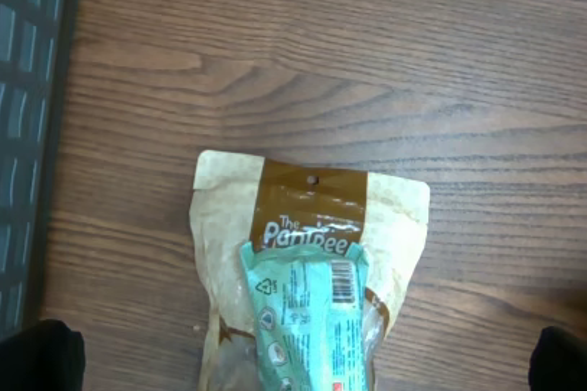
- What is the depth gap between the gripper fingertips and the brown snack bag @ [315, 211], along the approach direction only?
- 0.184 meters
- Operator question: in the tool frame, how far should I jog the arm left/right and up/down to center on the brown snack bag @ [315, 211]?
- right: 0.009 meters, down: 0.072 meters
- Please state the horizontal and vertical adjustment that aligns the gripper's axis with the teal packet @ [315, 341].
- right: 0.008 meters, down: 0.124 meters
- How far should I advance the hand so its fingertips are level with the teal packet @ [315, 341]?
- 0.127 meters
